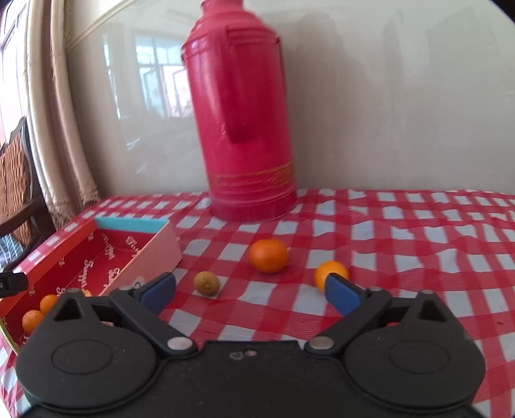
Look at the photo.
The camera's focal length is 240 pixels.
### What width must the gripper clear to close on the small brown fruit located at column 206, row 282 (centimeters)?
2.6 cm

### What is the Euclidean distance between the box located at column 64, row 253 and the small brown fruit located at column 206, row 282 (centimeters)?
23.0 cm

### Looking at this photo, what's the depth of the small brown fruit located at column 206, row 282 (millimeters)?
229 mm

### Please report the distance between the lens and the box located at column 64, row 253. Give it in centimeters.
26.6 cm

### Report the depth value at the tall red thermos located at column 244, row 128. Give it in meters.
0.293 m

